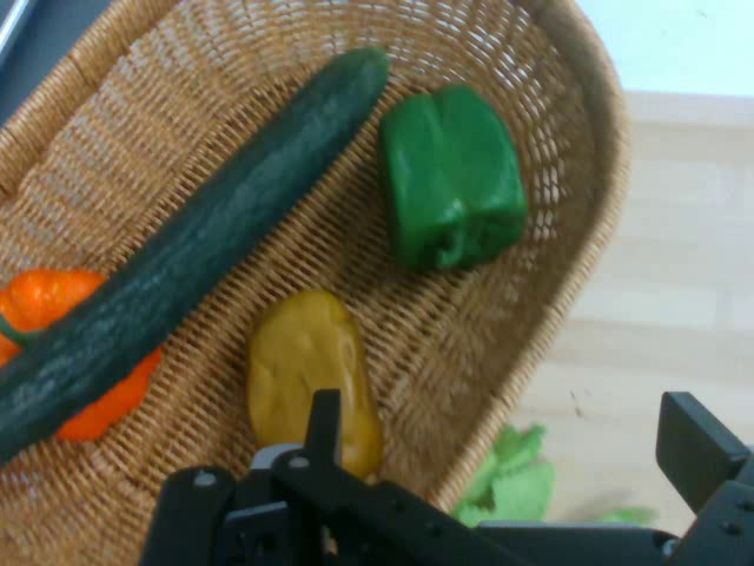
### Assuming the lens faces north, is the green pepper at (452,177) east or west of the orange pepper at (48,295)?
East

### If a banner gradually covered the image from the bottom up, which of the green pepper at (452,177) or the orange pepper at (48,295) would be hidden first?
The orange pepper

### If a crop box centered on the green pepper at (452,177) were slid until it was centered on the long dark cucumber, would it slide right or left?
Left

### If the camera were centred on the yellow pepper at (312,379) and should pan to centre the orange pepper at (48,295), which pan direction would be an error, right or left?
Right

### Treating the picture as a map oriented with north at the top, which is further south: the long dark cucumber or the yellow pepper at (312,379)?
The yellow pepper

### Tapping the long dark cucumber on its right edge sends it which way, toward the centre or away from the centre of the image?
Away from the centre

